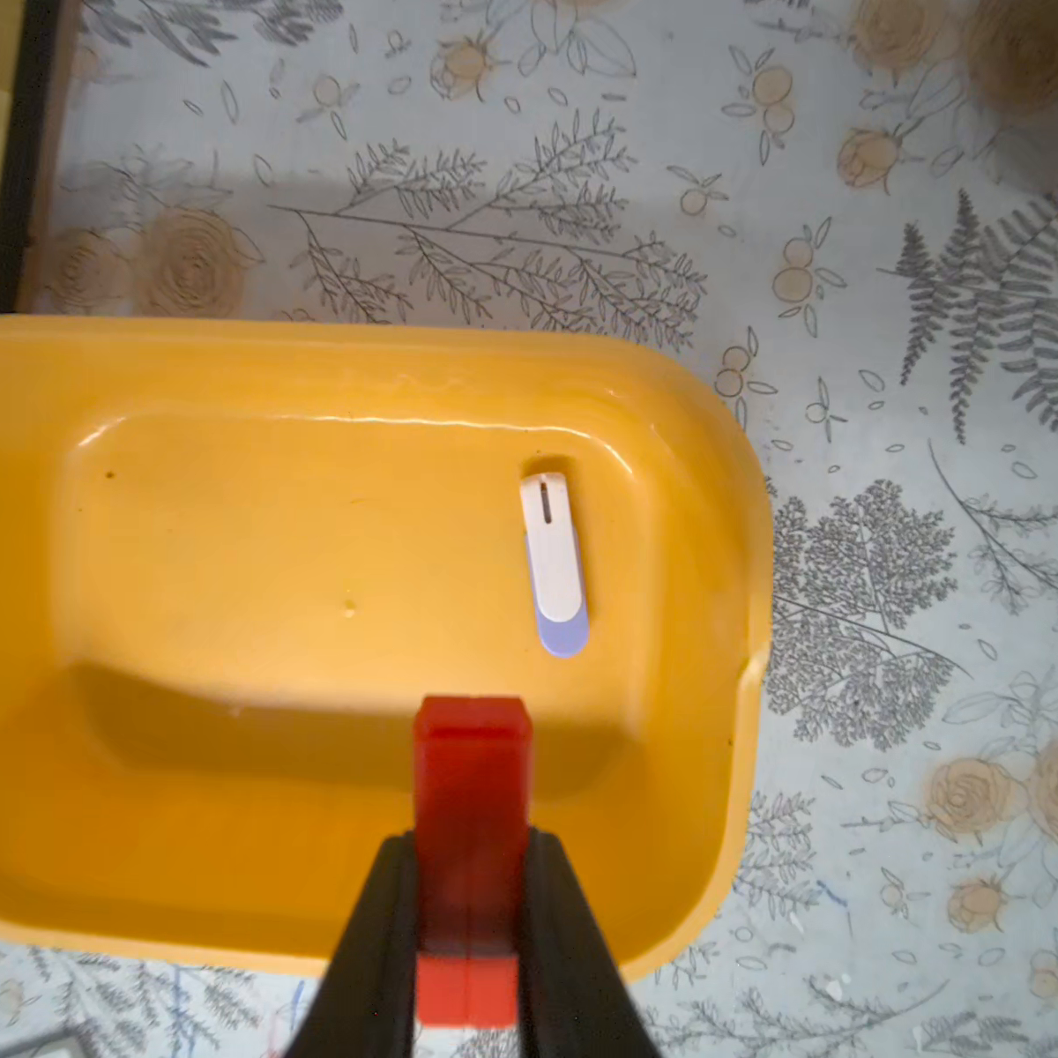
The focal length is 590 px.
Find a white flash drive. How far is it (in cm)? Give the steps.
Pixel: (550, 534)
Edges: (543, 474), (567, 656)
Span in the image = √((567 − 543)² + (656 − 474)²) = 184 px
Actual span ≈ 6.0 cm
Depth = focal length × actual span ÷ span in the image = 590 × 6.0 ÷ 184 = 19.2 cm
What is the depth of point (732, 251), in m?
0.204
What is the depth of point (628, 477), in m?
0.209
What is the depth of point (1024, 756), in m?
0.214
